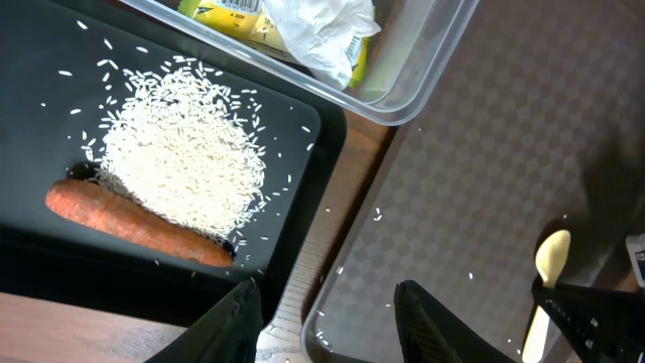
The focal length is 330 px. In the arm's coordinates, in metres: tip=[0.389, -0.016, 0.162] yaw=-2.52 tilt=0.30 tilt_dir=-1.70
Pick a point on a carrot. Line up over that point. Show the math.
Carrot: at (79, 201)
Where the gripper would land: (279, 175)
Offset right in the picture ≈ -0.130 m
Offset up in the picture ≈ -0.006 m
Picture right, in the arm's axes = (cos(yaw), sin(yaw)) = (cos(-2.52), sin(-2.52)) = (-0.813, -0.582)
Picture up, in the arm's axes = (-sin(yaw), cos(yaw)) = (0.582, -0.813)
Move = offset right × picture right + offset up × picture up = -0.130 × (-0.813, -0.582) + (-0.006) × (0.582, -0.813) = (0.102, 0.081) m
New position = tip + move = (0.389, -0.016) + (0.102, 0.081) = (0.491, 0.065) m
Length of the move = √(0.102² + 0.081²) = 0.130 m
Already lined up (within 0.02 m)? 0.130 ≥ 0.02, so no
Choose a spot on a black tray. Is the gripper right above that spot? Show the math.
Black tray: at (99, 273)
Where the gripper would land: (279, 175)
Offset right in the picture ≈ -0.136 m
Offset up in the picture ≈ -0.069 m
Picture right, in the arm's axes = (cos(yaw), sin(yaw)) = (cos(-2.52), sin(-2.52)) = (-0.813, -0.582)
Picture up, in the arm's axes = (-sin(yaw), cos(yaw)) = (0.582, -0.813)
Move = offset right × picture right + offset up × picture up = -0.136 × (-0.813, -0.582) + (-0.069) × (0.582, -0.813) = (0.070, 0.135) m
New position = tip + move = (0.389, -0.016) + (0.070, 0.135) = (0.459, 0.119) m
Length of the move = √(0.070² + 0.135²) = 0.152 m
Lined up (within 0.02 m)? 0.152 ≥ 0.02, so no
